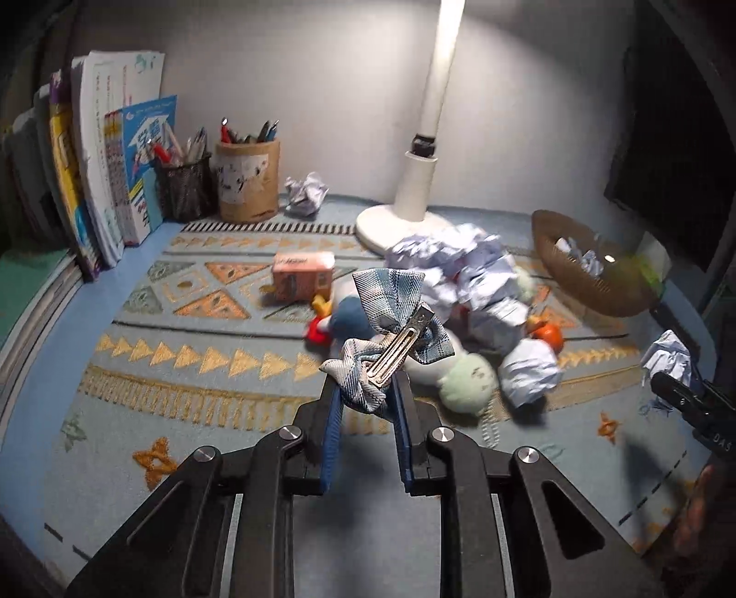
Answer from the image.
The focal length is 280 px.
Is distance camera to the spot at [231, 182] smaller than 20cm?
No

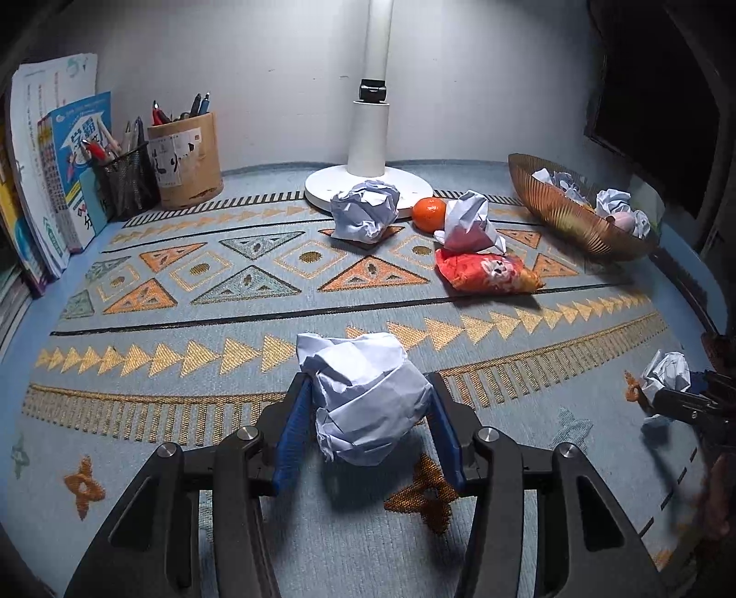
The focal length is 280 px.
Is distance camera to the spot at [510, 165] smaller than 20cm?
No

